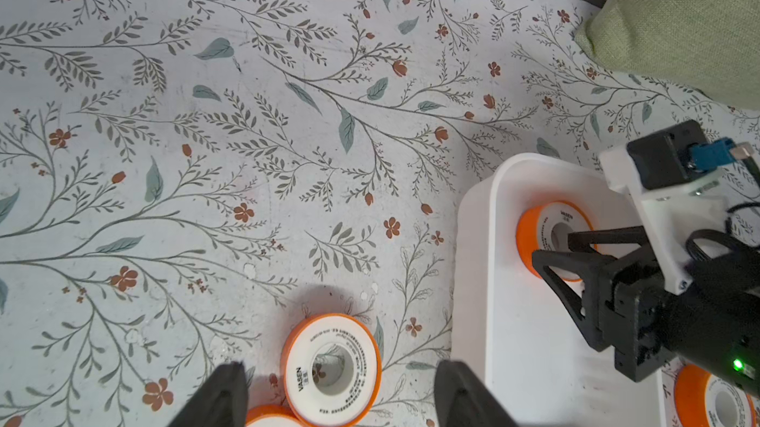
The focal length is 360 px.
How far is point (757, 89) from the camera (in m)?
0.434
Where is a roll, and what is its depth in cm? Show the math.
Pixel: (330, 353)
Opposite edges: (282, 372), (381, 372)
Span in pixels = 381 - 282 = 99 px
Physical span ≈ 7.2 cm
Distance from the camera = focal length × physical span / span in pixels = 360 × 7.2 / 99 = 26.2 cm
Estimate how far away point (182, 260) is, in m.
0.263
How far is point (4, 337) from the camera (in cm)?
22.4
